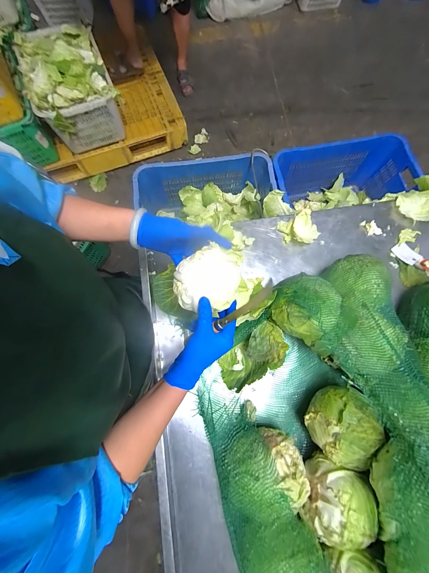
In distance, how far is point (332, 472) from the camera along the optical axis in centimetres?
44.8

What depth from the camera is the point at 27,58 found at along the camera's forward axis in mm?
1243

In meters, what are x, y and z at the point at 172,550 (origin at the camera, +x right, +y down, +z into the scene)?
(-0.089, 0.559, 0.476)

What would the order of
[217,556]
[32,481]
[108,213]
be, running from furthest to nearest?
[217,556] → [108,213] → [32,481]

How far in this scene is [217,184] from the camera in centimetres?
109.0

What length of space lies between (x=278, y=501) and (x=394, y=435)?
232 mm

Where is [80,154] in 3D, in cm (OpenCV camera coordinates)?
(-86.1, -84.7, 144.0)

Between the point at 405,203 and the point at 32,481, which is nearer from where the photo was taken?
the point at 32,481

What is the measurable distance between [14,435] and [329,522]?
0.545 meters

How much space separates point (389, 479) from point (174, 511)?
44.8cm

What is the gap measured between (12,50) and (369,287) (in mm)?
2207

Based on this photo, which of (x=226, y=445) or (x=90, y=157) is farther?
(x=90, y=157)

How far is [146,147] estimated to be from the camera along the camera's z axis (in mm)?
1599

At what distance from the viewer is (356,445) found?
1.370 feet

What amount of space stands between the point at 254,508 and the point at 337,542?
16.2cm

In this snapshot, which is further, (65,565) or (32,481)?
(65,565)

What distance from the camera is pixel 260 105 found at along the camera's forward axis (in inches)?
69.69

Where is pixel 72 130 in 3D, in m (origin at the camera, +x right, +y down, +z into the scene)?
(-0.810, -0.889, 1.276)

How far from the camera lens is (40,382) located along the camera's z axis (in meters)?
0.202

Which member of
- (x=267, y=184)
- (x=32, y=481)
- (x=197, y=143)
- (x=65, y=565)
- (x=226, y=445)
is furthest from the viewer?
(x=197, y=143)

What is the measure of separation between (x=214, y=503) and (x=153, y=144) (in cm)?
190.3

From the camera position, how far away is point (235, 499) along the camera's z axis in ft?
1.379

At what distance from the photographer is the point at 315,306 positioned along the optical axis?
1.548 ft
